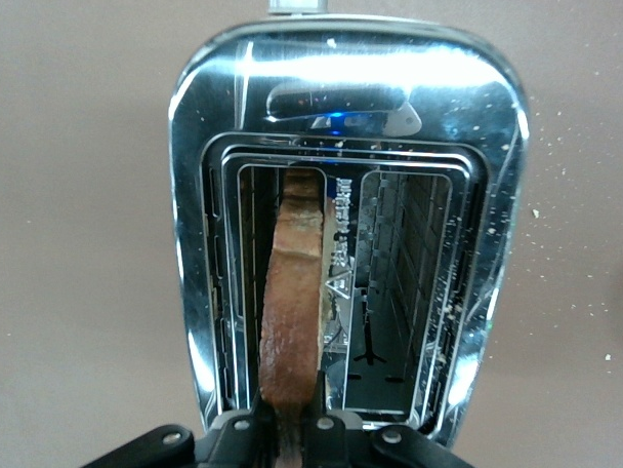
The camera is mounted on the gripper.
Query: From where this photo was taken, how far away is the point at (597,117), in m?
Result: 0.317 m
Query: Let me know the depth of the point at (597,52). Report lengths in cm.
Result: 30.0 cm
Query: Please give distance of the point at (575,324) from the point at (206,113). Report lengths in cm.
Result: 40.9 cm
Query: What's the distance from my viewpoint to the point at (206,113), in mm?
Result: 156 mm
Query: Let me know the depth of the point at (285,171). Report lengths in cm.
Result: 17.6 cm
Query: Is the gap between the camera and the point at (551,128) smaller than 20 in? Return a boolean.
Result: true
